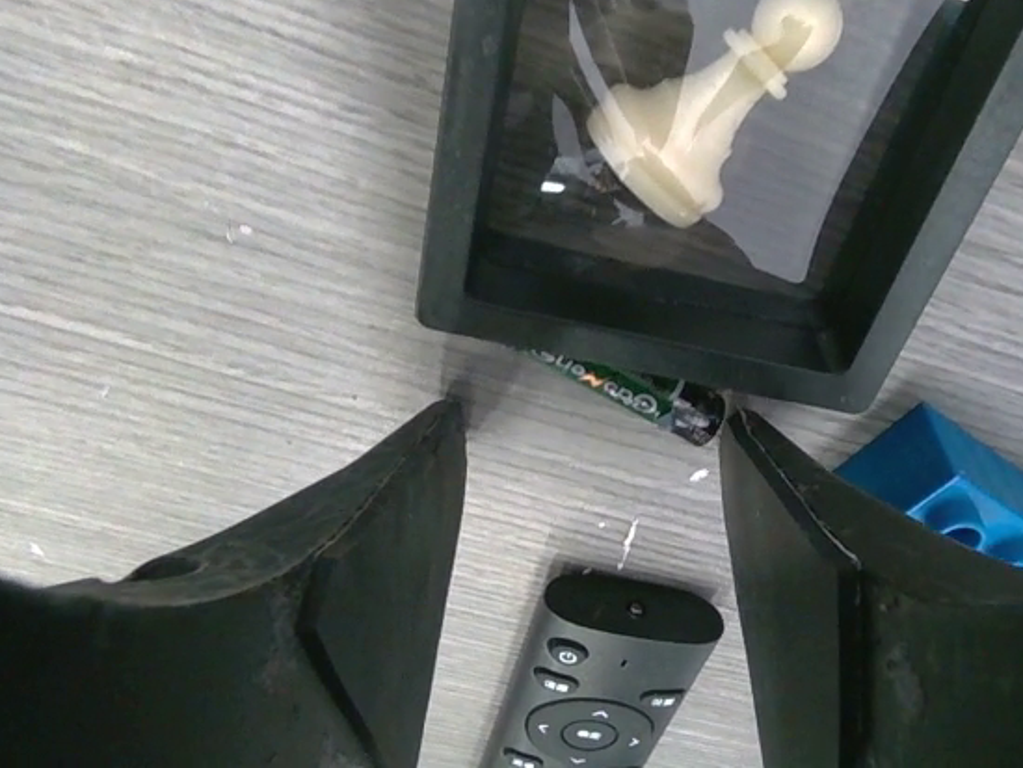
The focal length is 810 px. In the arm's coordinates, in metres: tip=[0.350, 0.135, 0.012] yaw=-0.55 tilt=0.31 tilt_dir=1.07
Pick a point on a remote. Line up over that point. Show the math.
Remote: pixel (627, 633)
Where the gripper would land: (590, 413)
Offset right in the picture ≈ 0.008 m
Offset up in the picture ≈ -0.051 m
Picture right, in the arm's axes = (cos(yaw), sin(yaw)) = (cos(-0.55), sin(-0.55)) = (0.853, -0.523)
Picture up, in the arm's axes = (-sin(yaw), cos(yaw)) = (0.523, 0.853)
Move = offset right · picture right + offset up · picture up = 0.008 · (0.853, -0.523) + (-0.051) · (0.523, 0.853) = (-0.020, -0.048) m
Target = tip + move = (0.350, 0.135) + (-0.020, -0.048) = (0.330, 0.087) m
Distance to move = √((-0.020)² + (-0.048)²) = 0.052 m
Lined up already (within 0.02 m)? 0.052 ≥ 0.02, so no
